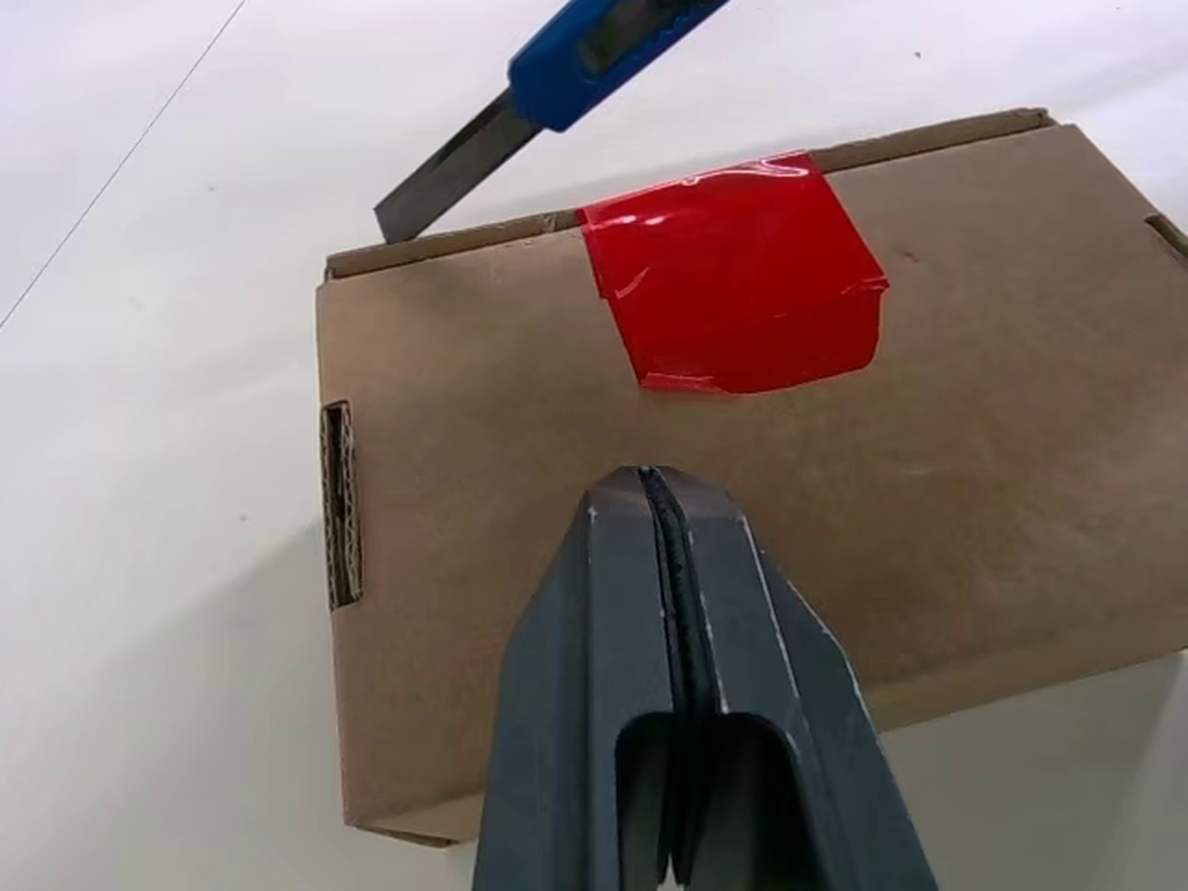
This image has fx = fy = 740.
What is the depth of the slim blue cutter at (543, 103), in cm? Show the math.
Actual size ≈ 1.4 cm
Endpoints: (511, 62), (565, 131)
Size in the image = √((565 − 511)² + (131 − 62)²) = 88 px
Distance = focal length × actual size ÷ size in the image = 740 × 1.4 ÷ 88 = 11.8 cm
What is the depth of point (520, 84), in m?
0.119
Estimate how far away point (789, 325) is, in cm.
11.5
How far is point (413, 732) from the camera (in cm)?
8.9
